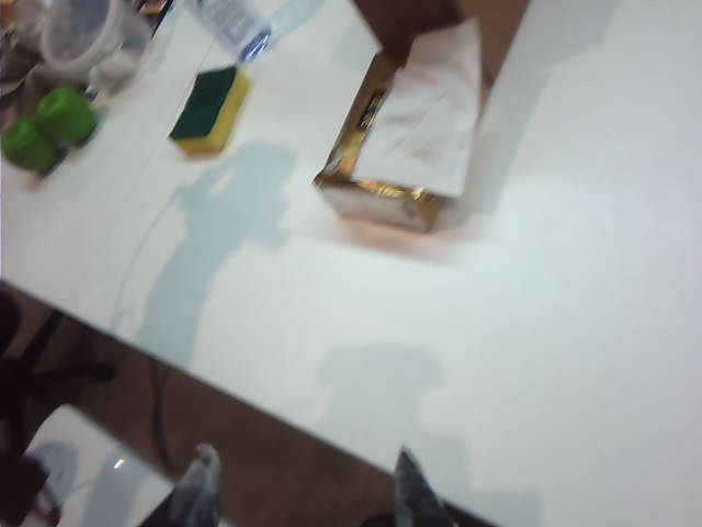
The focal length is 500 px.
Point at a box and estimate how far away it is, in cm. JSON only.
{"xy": [410, 208], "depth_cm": 37.9}
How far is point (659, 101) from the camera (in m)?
0.358
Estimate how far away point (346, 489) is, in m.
1.163
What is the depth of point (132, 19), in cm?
81.7
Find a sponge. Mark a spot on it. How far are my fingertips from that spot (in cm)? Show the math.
Where the fingertips would meet: pixel (310, 456), depth ≈ 9.6 cm
Sponge: pixel (205, 121), depth ≈ 59.9 cm
Ahead = object depth − fingertip depth = 59.9 − 9.6 = 50.3 cm
Right of the fingertips ≈ -17.2 cm
Down from the fingertips ≈ -20.5 cm
Distance = √(ahead² + right² + down²) = √(50.3² + (-17.2)² + (-20.5)²) = 57.0 cm
